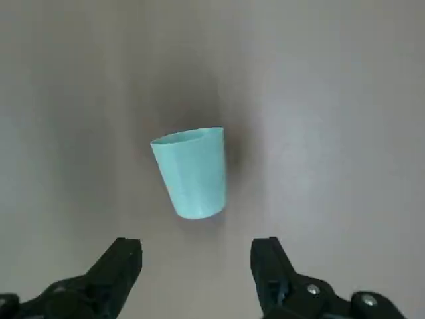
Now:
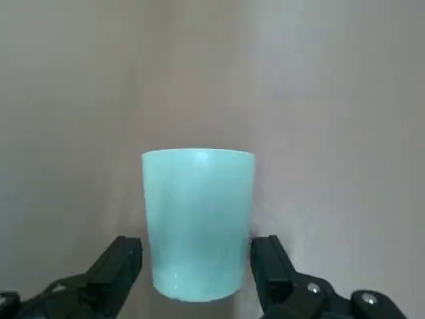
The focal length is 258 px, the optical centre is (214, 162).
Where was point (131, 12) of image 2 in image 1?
[108, 9]
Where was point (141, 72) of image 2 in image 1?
[131, 66]
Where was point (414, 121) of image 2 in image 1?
[342, 75]
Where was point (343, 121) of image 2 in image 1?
[288, 83]
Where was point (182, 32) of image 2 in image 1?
[154, 23]
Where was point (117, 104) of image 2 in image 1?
[121, 96]
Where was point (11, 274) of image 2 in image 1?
[94, 215]
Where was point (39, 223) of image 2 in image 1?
[98, 185]
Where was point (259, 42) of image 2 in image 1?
[218, 21]
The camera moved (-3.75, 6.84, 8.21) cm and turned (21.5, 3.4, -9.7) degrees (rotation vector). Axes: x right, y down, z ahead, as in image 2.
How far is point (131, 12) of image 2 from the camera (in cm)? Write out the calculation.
Same point in image 1: (108, 9)
Lens distortion: small
Without the rotation = (108, 9) rotated by (-21.5, -3.4, 9.7) degrees = (123, 104)
Parallax in y = 104 - 12 = 92 px
Pixels from centre = 104 - 162 = -58 px
Depth = (focal length * move down - pixels from centre * move ahead) / parallax = (258 * 6.84 - (-58) * 8.21) / 92 = (1764.72 - (-476.18)) / 92 = 2240.9 / 92 = 24.4 cm
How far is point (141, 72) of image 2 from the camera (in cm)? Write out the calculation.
Same point in image 1: (131, 66)
Lens distortion: small
Without the rotation = (131, 66) rotated by (-21.5, -3.4, 9.7) degrees = (129, 153)
Parallax in y = 153 - 72 = 81 px
Pixels from centre = 153 - 162 = -9 px
Depth = (focal length * move down - pixels from centre * move ahead) / parallax = (258 * 6.84 - (-9) * 8.21) / 81 = (1764.72 - (-73.89)) / 81 = 1838.61 / 81 = 22.7 cm
